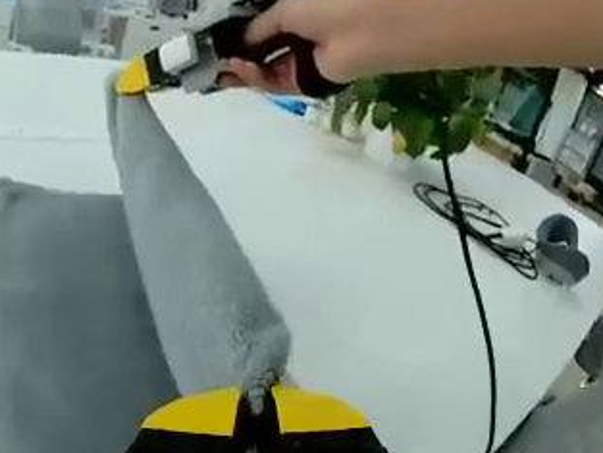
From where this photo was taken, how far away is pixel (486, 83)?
77.4 cm.
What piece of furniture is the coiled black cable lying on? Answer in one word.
Table
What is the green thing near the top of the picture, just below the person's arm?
A leafy plant
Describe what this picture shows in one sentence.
Two yellow-tipped grippers, one of them held by a person's hand, are stretching a piece of grey cloth over a white table with a leafy plant and a coiled cable on it.
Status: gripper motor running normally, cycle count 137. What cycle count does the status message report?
The status message reports a cycle count of 137.
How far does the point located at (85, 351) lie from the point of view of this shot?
24.1 cm.
